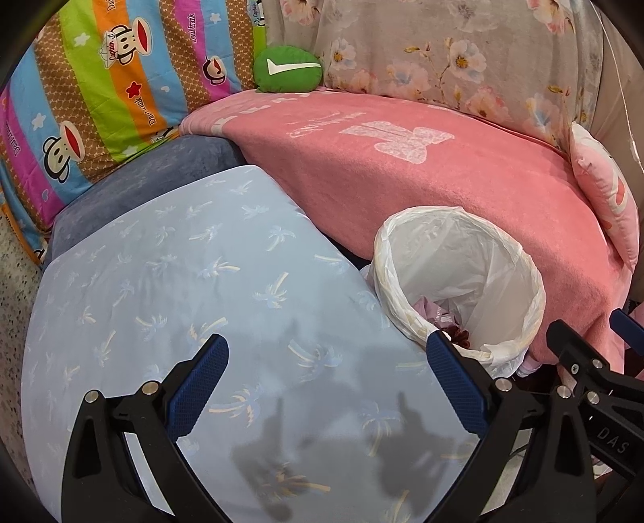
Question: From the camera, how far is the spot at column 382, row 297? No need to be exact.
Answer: About 26 cm from the camera.

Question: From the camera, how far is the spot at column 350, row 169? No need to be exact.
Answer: About 45 cm from the camera.

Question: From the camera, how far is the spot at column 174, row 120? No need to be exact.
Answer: About 79 cm from the camera.

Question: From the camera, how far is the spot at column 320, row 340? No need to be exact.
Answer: About 23 cm from the camera.

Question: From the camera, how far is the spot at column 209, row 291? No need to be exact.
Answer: About 27 cm from the camera.

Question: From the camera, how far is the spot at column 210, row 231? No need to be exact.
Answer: About 35 cm from the camera.

